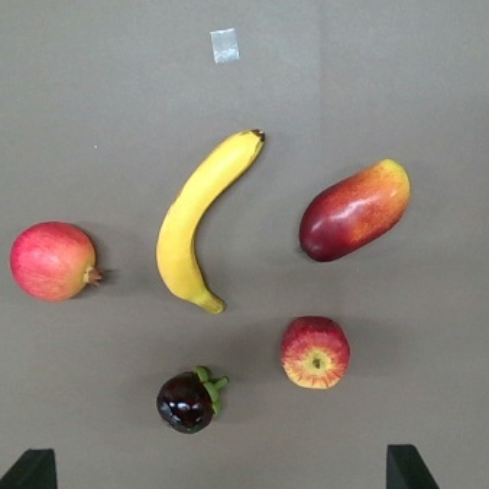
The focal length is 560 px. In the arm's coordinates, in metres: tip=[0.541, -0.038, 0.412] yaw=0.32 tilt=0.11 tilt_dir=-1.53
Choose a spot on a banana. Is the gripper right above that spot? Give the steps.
Banana: pixel (232, 158)
Spot straight below the gripper: (263, 227)
Offset right in the picture ≈ -0.027 m
Offset up in the picture ≈ 0.072 m
Picture right, in the arm's axes = (cos(yaw), sin(yaw)) = (cos(0.32), sin(0.32)) = (0.949, 0.315)
Picture up, in the arm's axes = (-sin(yaw), cos(yaw)) = (-0.315, 0.949)
Move = offset right · picture right + offset up · picture up = -0.027 · (0.949, 0.315) + 0.072 · (-0.315, 0.949) = (-0.048, 0.060) m
Goal = tip + move = (0.541, -0.038) + (-0.048, 0.060) = (0.493, 0.022) m
Length of the move = √((-0.048)² + 0.060²) = 0.077 m
Lined up (within 0.02 m)? 0.077 ≥ 0.02, so no
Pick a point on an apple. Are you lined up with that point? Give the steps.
Apple: pixel (316, 346)
Spot straight below the gripper: (263, 227)
Offset right in the picture ≈ 0.051 m
Offset up in the picture ≈ -0.107 m
Picture right, in the arm's axes = (cos(yaw), sin(yaw)) = (cos(0.32), sin(0.32)) = (0.949, 0.315)
Picture up, in the arm's axes = (-sin(yaw), cos(yaw)) = (-0.315, 0.949)
Move = offset right · picture right + offset up · picture up = 0.051 · (0.949, 0.315) + (-0.107) · (-0.315, 0.949) = (0.082, -0.085) m
Goal = tip + move = (0.541, -0.038) + (0.082, -0.085) = (0.623, -0.123) m
Length of the move = √(0.082² + (-0.085)²) = 0.118 m
Lined up (within 0.02 m)? 0.118 ≥ 0.02, so no
